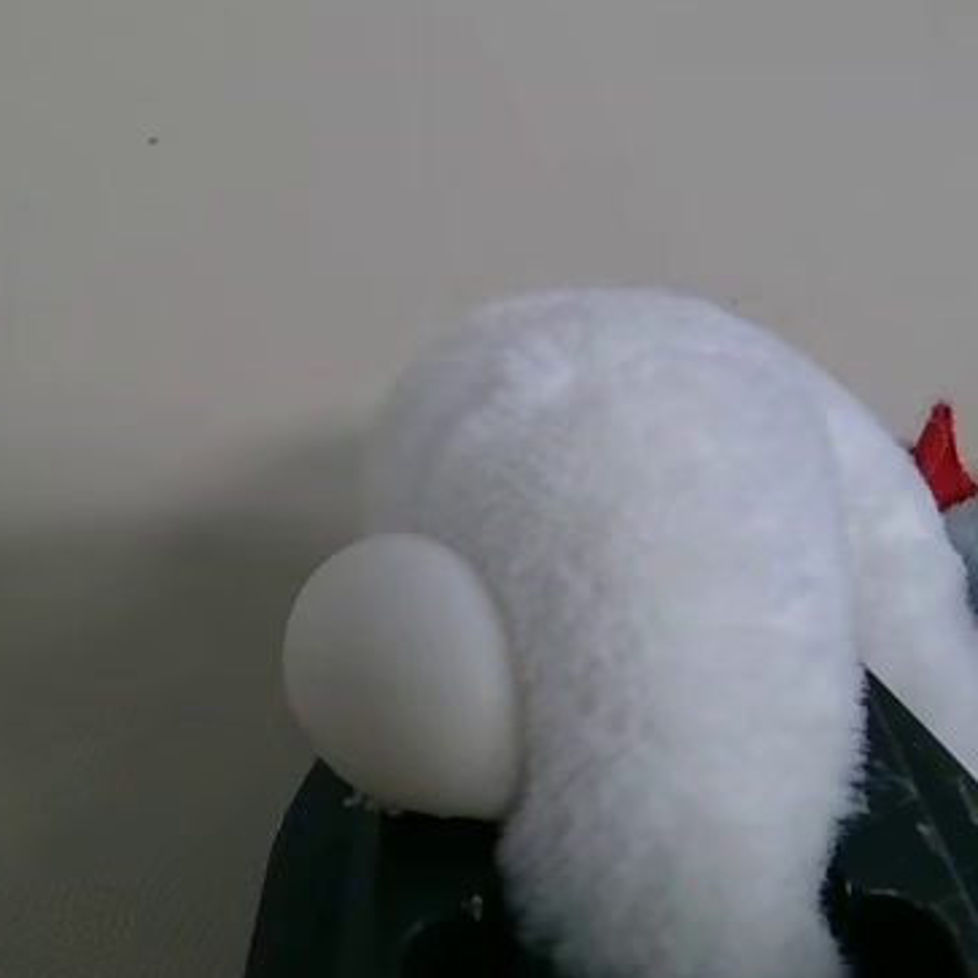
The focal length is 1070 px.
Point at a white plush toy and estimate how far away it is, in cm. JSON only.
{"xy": [647, 550], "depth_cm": 6.1}
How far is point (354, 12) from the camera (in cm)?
22.8
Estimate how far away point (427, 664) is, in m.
0.060
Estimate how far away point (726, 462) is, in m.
0.065
